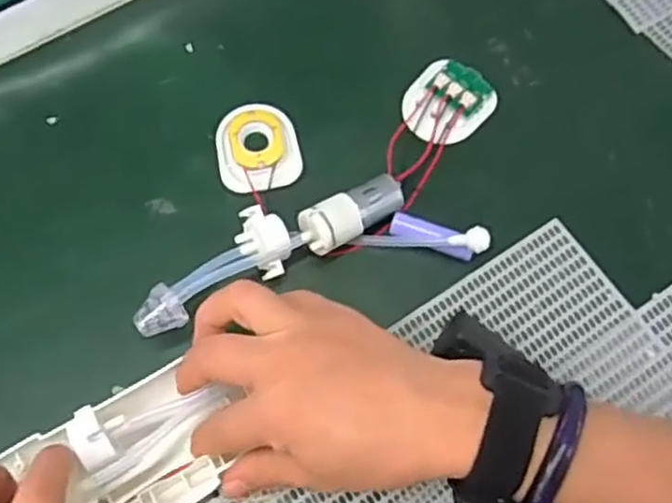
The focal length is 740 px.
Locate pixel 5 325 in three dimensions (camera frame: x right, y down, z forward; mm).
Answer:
(-186, 42, 413)

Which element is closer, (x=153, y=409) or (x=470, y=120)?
(x=153, y=409)

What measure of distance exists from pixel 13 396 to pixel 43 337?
3.5 cm

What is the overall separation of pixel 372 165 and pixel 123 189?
15.3 centimetres

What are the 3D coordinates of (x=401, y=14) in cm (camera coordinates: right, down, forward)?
(4.4, -16.1, 49.5)

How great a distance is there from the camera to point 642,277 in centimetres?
43.1

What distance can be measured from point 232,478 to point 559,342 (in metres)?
0.19

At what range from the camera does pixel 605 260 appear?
0.43 meters

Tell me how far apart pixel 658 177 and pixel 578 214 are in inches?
2.39

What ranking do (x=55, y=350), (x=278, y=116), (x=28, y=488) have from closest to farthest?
1. (x=28, y=488)
2. (x=55, y=350)
3. (x=278, y=116)

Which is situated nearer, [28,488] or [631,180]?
[28,488]

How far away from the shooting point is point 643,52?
48.6 centimetres

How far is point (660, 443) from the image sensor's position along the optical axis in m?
0.31

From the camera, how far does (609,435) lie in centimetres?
32.6

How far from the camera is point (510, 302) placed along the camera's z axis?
422mm

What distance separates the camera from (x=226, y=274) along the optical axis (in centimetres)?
40.7

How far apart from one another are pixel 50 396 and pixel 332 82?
25.5 cm

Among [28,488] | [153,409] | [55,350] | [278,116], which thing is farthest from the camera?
[278,116]

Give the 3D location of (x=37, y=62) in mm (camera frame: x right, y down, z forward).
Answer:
(-190, -121, 464)

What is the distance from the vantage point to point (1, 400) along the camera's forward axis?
0.40 metres

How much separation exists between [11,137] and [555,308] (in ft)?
1.12

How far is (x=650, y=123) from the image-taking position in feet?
1.52
